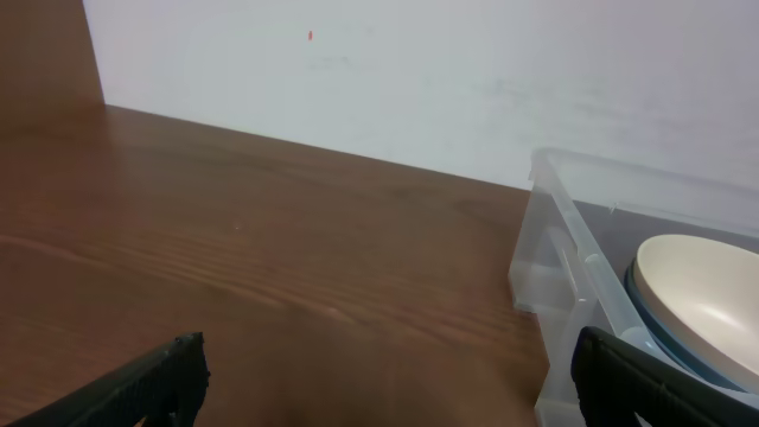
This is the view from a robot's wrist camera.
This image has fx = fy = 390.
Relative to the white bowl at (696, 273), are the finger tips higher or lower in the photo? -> lower
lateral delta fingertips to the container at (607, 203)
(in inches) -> right by 8.8 inches
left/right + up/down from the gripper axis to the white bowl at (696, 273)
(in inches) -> right by 10.7 inches; down by 4.7 inches
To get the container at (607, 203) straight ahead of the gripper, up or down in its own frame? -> down
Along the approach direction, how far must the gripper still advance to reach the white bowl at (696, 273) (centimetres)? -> about 20.3 centimetres
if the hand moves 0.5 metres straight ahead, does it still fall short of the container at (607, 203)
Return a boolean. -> false
